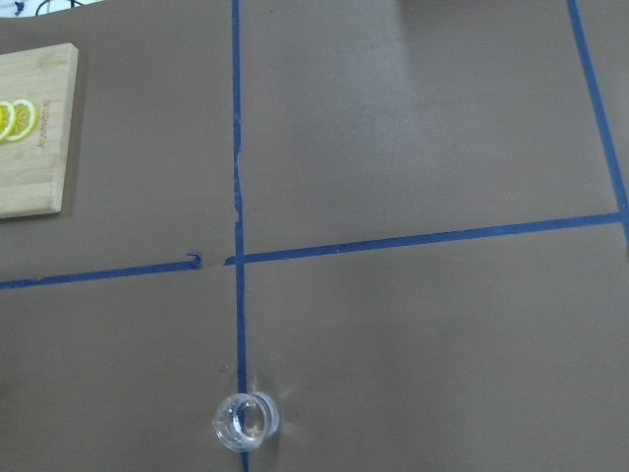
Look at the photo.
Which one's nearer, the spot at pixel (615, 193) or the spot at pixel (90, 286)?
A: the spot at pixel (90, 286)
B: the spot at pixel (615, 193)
B: the spot at pixel (615, 193)
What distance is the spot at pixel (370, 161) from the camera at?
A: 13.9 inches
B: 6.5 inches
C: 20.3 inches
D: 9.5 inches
C: 20.3 inches
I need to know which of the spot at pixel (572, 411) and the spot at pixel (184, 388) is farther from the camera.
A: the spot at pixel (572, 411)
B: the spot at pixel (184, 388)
B: the spot at pixel (184, 388)
